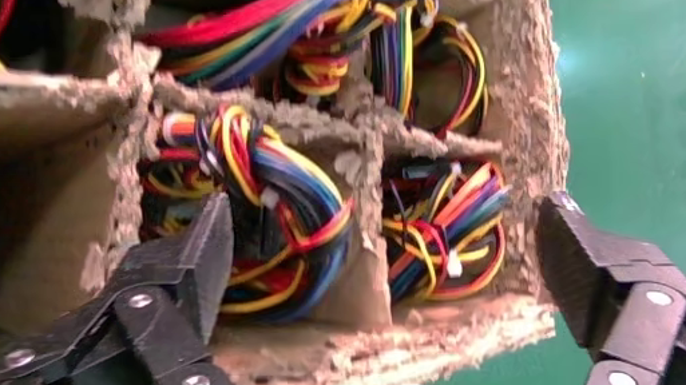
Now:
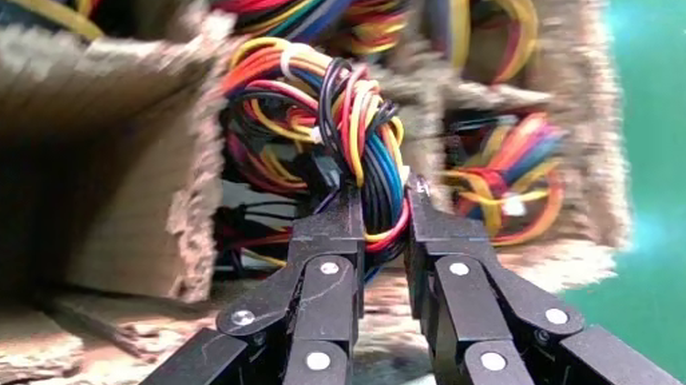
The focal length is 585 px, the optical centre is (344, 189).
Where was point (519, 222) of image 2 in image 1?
[466, 276]
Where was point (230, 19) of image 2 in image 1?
[156, 54]
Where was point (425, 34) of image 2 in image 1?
[371, 77]
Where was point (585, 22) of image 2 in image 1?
[537, 72]
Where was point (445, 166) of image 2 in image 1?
[385, 218]
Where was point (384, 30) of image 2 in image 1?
[327, 72]
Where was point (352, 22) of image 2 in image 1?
[297, 59]
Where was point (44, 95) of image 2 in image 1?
out of view
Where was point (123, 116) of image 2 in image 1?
[38, 148]
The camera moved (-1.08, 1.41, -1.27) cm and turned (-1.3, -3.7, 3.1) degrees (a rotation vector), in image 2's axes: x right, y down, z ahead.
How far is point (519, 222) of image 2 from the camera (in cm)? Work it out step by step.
Match in image 1: (466, 276)
Lens distortion: small
Corrected for the turn = (466, 276) rotated by (1.3, 3.7, -3.1) degrees = (510, 256)
Parallax in y = 256 - 222 = 34 px
Pixels from centre = 256 - 189 = 67 px
Depth = (focal length * move down - pixels from centre * move ahead) / parallax = (585 * 1.41 - 67 * (-1.27)) / 34 = (824.85 - (-85.09)) / 34 = 909.94 / 34 = 26.8 cm
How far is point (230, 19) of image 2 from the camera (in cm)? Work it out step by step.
Match in image 1: (156, 54)
Lens distortion: small
Corrected for the turn = (156, 54) rotated by (1.3, 3.7, -3.1) degrees = (189, 52)
Parallax in x = 189 - 230 = -41 px
Pixels from centre = 189 - 344 = -155 px
Depth = (focal length * move right - pixels from centre * move ahead) / parallax = (585 * (-1.08) - (-155) * (-1.27)) / (-41) = (-631.8 - 196.85) / (-41) = -828.65 / (-41) = 20.2 cm
